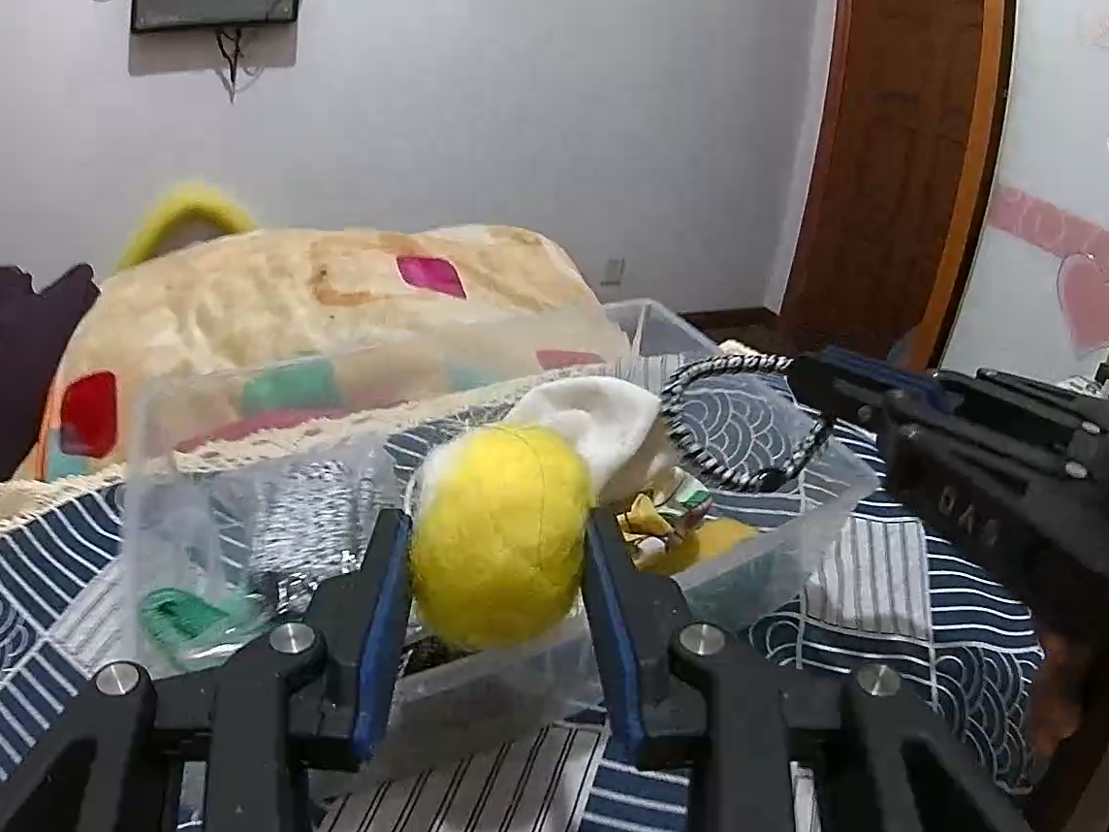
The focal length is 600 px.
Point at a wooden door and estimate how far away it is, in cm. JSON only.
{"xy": [898, 137], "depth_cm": 162.5}
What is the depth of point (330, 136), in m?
1.371
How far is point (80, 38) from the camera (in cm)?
96.3
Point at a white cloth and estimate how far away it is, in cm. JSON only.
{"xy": [596, 415], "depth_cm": 21.7}
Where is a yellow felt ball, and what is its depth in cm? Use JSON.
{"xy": [499, 533], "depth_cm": 11.0}
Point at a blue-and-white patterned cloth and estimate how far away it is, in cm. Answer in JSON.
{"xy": [887, 623], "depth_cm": 21.5}
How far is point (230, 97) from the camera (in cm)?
121.4
